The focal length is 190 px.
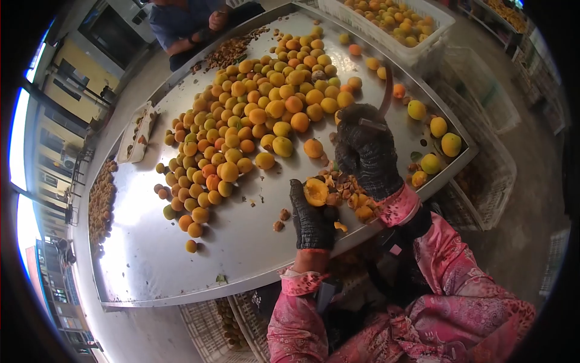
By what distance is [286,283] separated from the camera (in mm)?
269

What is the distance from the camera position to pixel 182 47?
0.65 meters

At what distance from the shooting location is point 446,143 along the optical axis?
0.31m

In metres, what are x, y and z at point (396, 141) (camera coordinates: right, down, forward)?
(0.239, -0.073, 0.380)

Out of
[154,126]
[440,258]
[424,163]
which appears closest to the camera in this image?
[440,258]

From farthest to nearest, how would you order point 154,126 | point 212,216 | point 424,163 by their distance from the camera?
point 154,126, point 212,216, point 424,163

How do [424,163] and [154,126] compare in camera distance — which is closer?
[424,163]

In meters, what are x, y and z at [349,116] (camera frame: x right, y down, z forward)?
(0.065, -0.066, 0.205)

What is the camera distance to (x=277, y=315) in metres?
0.26

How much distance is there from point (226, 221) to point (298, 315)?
29.4cm

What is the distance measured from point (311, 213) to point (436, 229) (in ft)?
0.69

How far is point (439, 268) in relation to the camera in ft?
0.66

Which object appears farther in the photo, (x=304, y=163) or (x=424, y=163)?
(x=304, y=163)

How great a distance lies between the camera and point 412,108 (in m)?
0.36

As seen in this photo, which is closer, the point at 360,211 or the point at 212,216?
the point at 360,211

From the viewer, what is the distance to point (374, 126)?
0.655 ft

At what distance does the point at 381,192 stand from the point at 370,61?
1.359 ft

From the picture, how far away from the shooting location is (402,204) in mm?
227

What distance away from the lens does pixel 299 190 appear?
30.7 centimetres

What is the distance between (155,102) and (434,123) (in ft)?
3.92

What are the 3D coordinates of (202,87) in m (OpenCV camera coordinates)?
(-0.384, -0.360, 0.656)

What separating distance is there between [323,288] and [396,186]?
18.6 cm

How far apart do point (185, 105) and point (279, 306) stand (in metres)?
0.79
